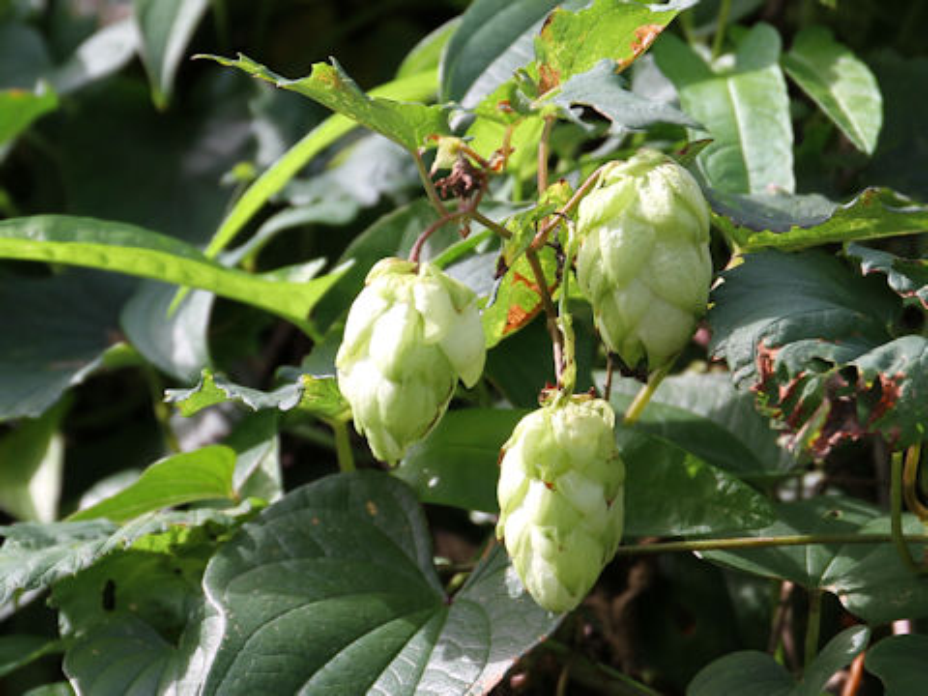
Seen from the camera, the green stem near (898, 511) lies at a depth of 288 mm.
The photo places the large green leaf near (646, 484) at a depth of 303 mm.
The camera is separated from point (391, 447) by 258 mm.
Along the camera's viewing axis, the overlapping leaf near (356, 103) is 273 mm out.
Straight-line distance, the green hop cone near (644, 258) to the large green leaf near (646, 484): 61 mm.
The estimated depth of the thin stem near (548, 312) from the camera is 285 mm.
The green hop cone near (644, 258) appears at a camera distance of 256 mm.
